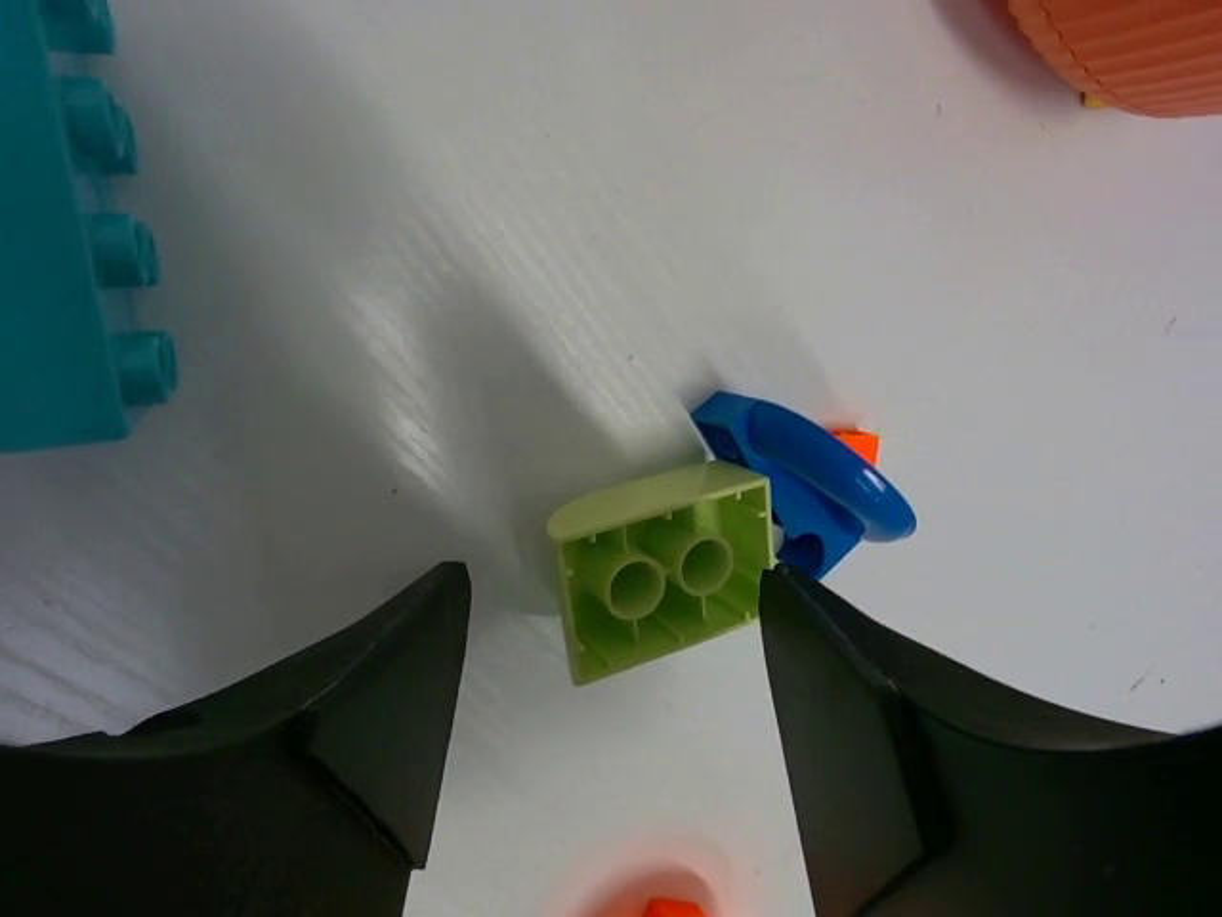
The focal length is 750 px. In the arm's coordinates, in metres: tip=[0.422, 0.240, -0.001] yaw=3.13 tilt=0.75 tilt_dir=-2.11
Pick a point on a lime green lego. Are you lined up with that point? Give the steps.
Lime green lego: pixel (669, 553)
Spot straight below the gripper: (610, 577)
Gap right in the picture ≈ 0.011 m
Gap up in the picture ≈ 0.005 m
Picture right, in the arm's axes = (cos(yaw), sin(yaw)) = (cos(3.13), sin(3.13)) = (-1.000, 0.012)
Picture up, in the arm's axes = (-sin(yaw), cos(yaw)) = (-0.012, -1.000)
Move = gap right * picture right + gap up * picture up = 0.011 * (-1.000, 0.012) + 0.005 * (-0.012, -1.000) = (-0.011, -0.005) m
Goal = tip + move = (0.422, 0.240) + (-0.011, -0.005) = (0.411, 0.235) m
Distance to move = sqrt((-0.011)^2 + (-0.005)^2) = 0.012 m
Lined up (within 0.02 m)? 0.012 < 0.02, so yes
